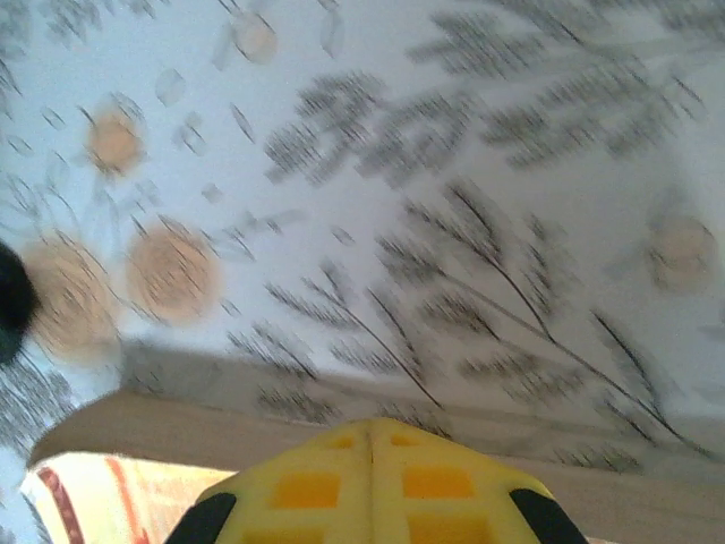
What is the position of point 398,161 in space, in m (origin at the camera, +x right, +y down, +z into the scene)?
(0.007, -0.024, 0.095)

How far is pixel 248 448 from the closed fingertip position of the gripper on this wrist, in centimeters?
3.4

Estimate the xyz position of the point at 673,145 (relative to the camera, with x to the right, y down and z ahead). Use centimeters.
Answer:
(5.7, -2.3, 8.1)

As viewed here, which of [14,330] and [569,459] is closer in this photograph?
[569,459]

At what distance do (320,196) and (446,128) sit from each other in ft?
0.10

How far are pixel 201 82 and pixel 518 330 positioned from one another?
93mm

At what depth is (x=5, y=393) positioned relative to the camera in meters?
0.15

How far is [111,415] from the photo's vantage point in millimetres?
120

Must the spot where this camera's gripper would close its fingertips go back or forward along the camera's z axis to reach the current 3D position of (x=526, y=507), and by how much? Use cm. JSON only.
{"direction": "back", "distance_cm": 3.5}

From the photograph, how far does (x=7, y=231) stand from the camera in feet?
0.43

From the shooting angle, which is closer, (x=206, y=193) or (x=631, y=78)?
(x=631, y=78)

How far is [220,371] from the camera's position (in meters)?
0.12

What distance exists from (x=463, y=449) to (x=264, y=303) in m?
0.06

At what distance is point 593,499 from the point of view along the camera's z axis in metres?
0.09

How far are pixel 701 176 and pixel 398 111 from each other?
0.06m

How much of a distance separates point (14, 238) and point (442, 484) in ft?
0.46

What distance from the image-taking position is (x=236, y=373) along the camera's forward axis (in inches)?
4.72

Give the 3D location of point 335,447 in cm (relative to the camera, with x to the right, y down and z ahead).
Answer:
(-0.5, 3.1, 7.8)

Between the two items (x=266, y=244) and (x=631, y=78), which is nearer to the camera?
(x=631, y=78)

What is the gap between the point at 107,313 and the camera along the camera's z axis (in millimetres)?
129

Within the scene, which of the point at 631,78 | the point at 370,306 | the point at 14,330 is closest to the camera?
the point at 631,78

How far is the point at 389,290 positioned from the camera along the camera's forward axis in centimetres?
10.2

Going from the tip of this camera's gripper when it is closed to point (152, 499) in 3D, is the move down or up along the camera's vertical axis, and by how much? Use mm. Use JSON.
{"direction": "down", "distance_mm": 20}

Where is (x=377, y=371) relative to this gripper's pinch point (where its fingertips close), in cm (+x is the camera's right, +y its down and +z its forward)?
(0.2, -1.1, 1.4)

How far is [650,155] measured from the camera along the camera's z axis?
82mm

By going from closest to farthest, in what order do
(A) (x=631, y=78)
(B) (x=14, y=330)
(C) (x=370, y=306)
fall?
(A) (x=631, y=78) < (C) (x=370, y=306) < (B) (x=14, y=330)

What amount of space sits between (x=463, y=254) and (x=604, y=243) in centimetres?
2.8
